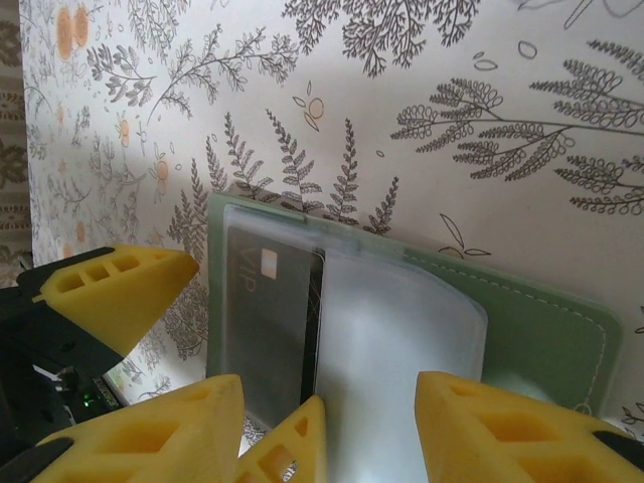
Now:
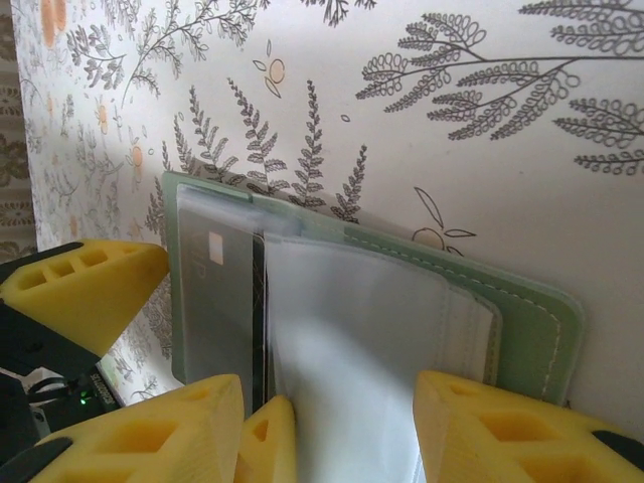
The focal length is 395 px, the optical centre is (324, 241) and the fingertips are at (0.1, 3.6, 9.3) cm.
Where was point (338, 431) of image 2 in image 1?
[373, 428]
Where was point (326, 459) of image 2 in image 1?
[360, 454]
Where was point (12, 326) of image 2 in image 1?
[50, 326]
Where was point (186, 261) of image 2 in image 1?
[233, 274]
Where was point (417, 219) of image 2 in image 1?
[441, 240]
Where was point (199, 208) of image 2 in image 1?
[252, 227]
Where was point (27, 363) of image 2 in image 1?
[59, 362]
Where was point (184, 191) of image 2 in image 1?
[233, 211]
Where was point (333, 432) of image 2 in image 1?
[368, 429]
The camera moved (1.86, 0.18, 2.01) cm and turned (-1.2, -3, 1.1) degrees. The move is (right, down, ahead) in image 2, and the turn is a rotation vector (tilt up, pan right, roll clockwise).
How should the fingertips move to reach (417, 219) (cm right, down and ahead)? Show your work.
Match in image 1: (441, 240)
Lens distortion: small
Corrected for the turn = (441, 240) rotated by (1.2, 3, -1.1) degrees = (464, 229)
Shift in x = 464 - 417 = 47 px
Pixels from centre = 464 - 324 = 140 px
Depth = (focal length * move right - pixels from centre * move ahead) / shift = (395 * 1.86 - 140 * 2.01) / 47 = (734.7 - 281.4) / 47 = 453.3 / 47 = 9.6 cm
Right of the camera = (x - centre x) * depth / focal length = (417 - 324) * 9.6 / 395 = 2.3 cm
Down from the camera = (y - centre y) * depth / focal length = (219 - 241) * 9.6 / 395 = -0.5 cm
Offset = (right, down, depth) - fingertips = (2.3, -0.5, 9.6) - (0.1, 3.6, 9.3) = (2.2, -4.1, 0.3) cm
Would closing now pinch that exact spot? no
